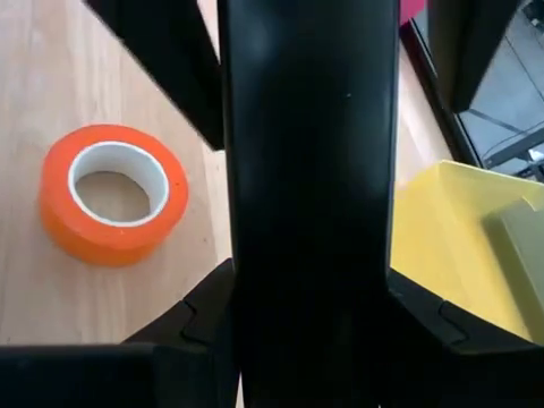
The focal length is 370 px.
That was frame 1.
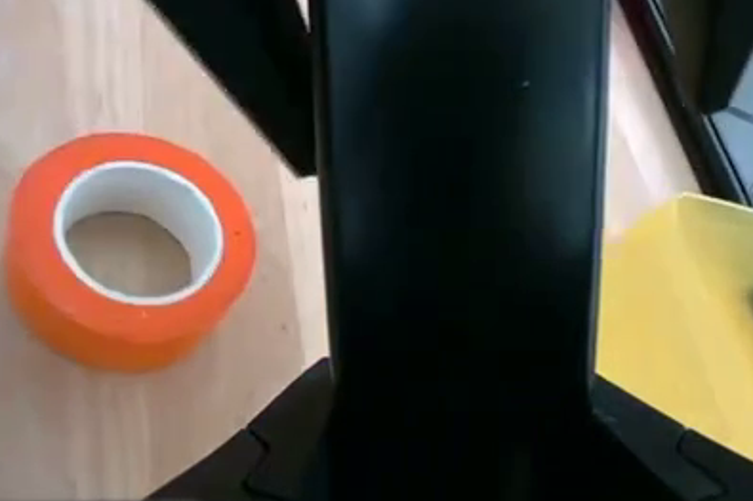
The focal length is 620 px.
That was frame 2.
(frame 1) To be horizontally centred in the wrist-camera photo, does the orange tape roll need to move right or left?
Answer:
right
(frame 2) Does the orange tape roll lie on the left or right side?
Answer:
left
